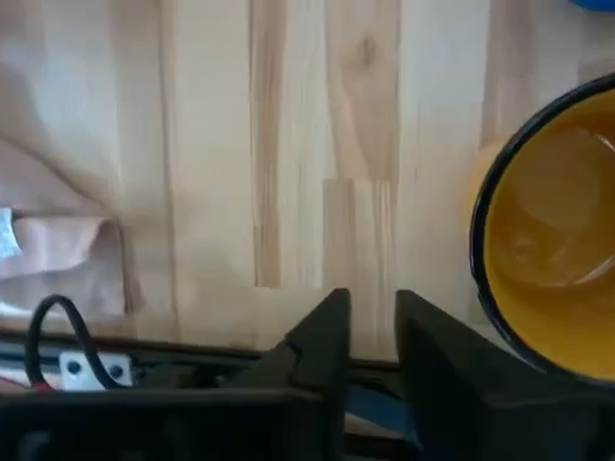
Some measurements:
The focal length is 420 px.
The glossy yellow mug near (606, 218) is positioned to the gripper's right.
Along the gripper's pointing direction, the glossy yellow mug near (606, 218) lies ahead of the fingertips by 11.8 cm.
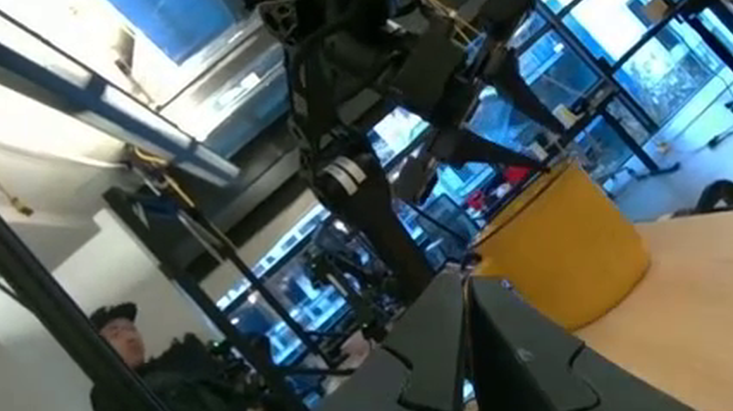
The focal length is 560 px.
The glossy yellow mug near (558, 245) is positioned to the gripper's right.
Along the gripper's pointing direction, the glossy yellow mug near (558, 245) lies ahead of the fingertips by 26.9 cm.
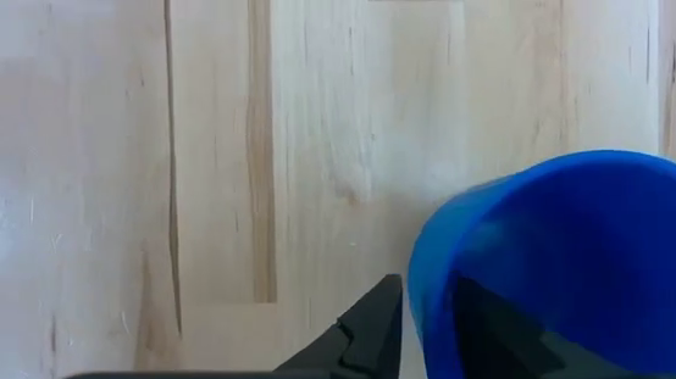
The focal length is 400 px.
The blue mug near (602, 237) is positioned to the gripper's right.
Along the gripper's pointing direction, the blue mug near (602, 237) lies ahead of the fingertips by 4.0 cm.
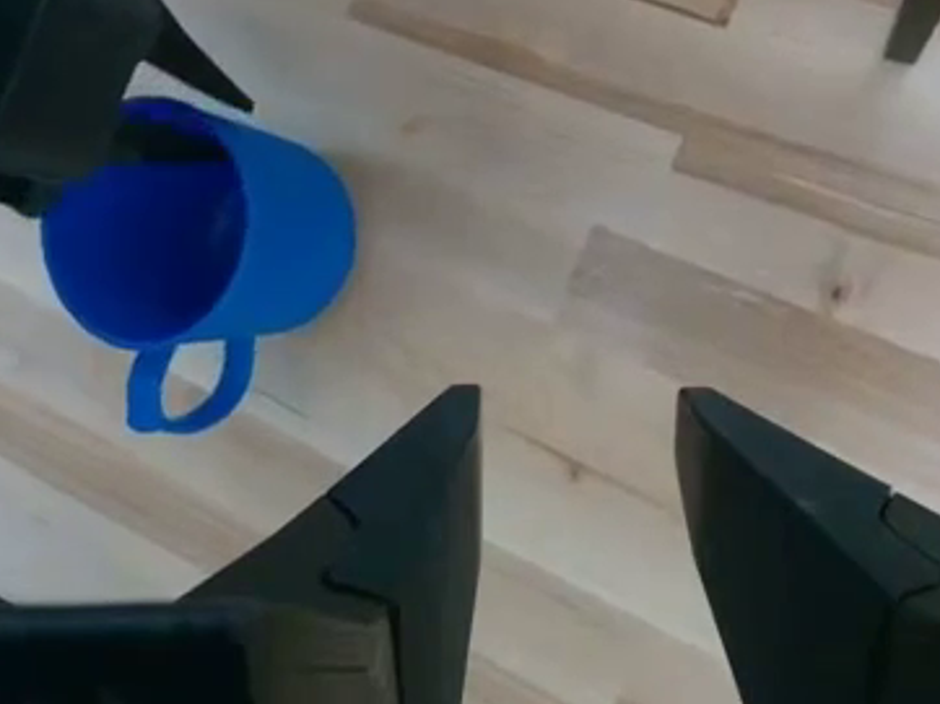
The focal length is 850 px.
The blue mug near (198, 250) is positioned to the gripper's left.
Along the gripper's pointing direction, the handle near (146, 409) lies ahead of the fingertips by 16.8 cm.
